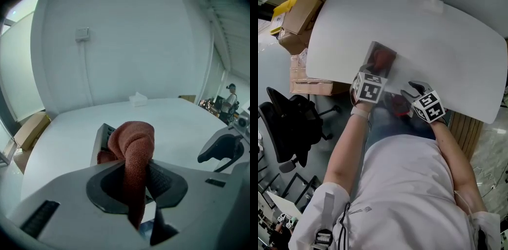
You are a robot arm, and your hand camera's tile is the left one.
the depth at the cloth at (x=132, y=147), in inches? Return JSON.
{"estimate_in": 3.6}
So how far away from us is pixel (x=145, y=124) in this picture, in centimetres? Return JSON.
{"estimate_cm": 11.3}
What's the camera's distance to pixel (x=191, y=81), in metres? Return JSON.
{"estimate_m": 0.733}
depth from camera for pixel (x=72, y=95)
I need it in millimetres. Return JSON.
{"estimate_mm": 460}
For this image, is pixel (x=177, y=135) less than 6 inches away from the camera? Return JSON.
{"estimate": false}
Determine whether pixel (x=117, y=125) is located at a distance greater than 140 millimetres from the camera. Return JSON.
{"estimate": true}
